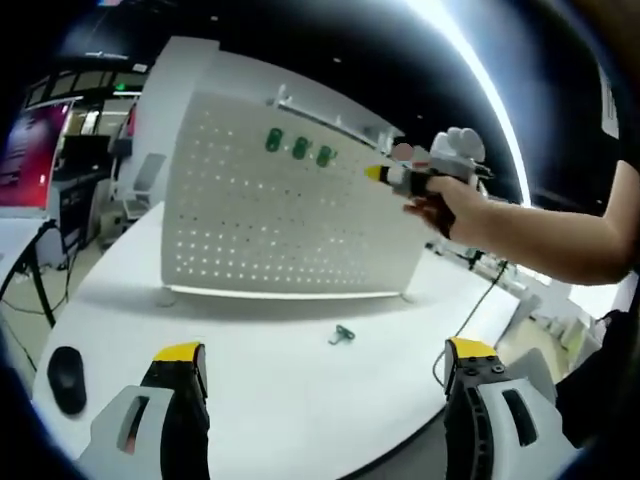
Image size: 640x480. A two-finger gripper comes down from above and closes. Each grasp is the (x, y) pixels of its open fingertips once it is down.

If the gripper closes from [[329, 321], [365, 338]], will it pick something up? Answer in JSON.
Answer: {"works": false, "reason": "misses"}

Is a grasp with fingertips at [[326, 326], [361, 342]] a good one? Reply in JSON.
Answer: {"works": true}

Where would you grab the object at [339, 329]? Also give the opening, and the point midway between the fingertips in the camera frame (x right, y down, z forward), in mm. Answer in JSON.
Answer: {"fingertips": [[325, 325], [363, 344]], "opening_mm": 85, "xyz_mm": [41, 177, 394]}

